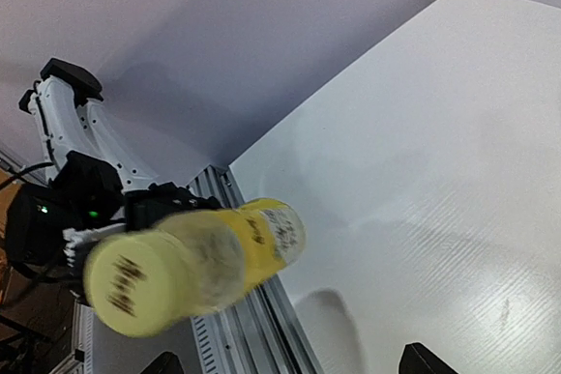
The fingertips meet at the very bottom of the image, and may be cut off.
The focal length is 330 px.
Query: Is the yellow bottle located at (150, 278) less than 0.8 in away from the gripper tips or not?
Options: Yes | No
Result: No
